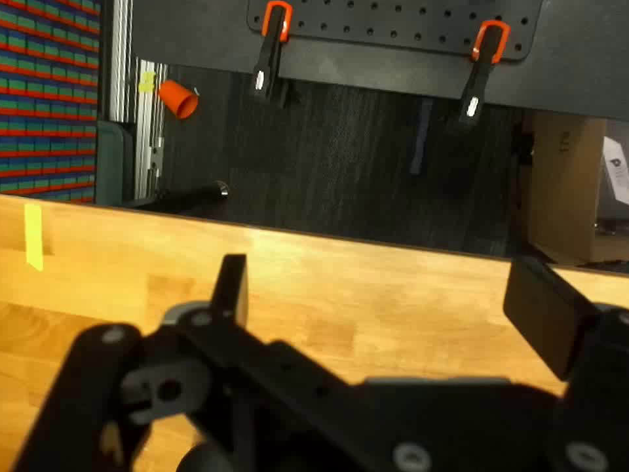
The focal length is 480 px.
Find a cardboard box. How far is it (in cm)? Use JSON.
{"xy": [565, 176], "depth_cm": 82.7}
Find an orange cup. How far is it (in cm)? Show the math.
Position in the image: (179, 102)
Opposite edges: (163, 82), (194, 113)
Size in the image = √((194 − 163)² + (113 − 82)²) = 44 px
Real size ≈ 11.3 cm
Depth = focal length × real size ÷ size in the image = 480 × 11.3 ÷ 44 = 123.3 cm
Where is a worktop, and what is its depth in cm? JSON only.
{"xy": [369, 295], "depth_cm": 56.4}
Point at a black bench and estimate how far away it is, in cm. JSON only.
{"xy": [612, 71], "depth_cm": 47.5}
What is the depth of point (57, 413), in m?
0.084
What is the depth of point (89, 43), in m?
1.148
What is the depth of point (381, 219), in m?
1.289
